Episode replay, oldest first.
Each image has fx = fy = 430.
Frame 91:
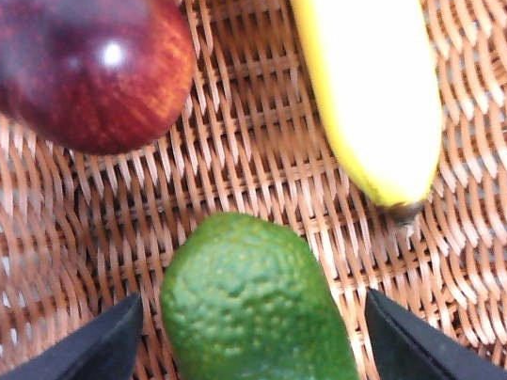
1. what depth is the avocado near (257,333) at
~109 mm
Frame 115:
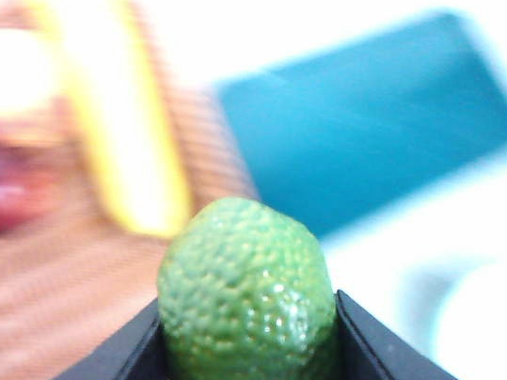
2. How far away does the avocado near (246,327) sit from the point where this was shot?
~87 mm
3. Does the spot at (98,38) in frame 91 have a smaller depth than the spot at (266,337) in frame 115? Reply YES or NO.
NO
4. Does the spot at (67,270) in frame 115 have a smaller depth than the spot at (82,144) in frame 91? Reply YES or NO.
NO
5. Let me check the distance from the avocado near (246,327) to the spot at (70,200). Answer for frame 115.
~253 mm
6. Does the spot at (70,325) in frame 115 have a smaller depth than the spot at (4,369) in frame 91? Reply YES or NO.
NO
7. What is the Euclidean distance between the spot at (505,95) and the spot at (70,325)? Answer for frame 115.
~410 mm
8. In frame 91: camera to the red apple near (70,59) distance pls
~111 mm
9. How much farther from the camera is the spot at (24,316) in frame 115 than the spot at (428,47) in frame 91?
137 mm
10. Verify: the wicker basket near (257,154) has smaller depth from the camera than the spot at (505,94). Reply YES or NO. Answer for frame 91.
NO
